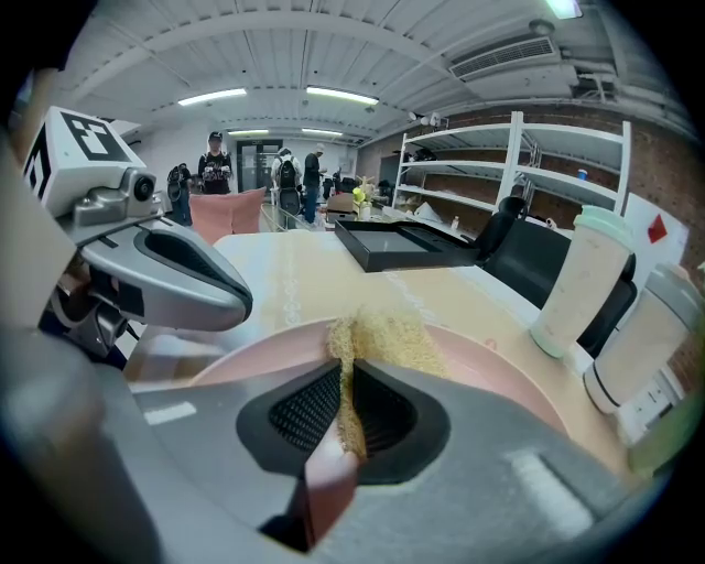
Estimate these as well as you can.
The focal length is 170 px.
i need the depth for the spot at (452, 198)
Give it in cm. Answer in JSON. -> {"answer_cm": 176}
How far is the spot at (334, 138) from me, looking through this camera in cm? Answer in JSON. -> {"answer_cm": 454}
Guess how far the spot at (220, 318) is from the lens. Give it in cm. Answer in JSON. -> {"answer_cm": 8}
Estimate the distance from the camera to the spot at (383, 152). Give it in cm. Answer in JSON. -> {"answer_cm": 368}
What's the distance to the spot at (314, 429) from the camera position in cm? Answer in JSON. -> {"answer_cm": 7}
Please report the distance between the lens and the spot at (401, 326). Give it in cm. Answer in JSON. -> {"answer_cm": 12}
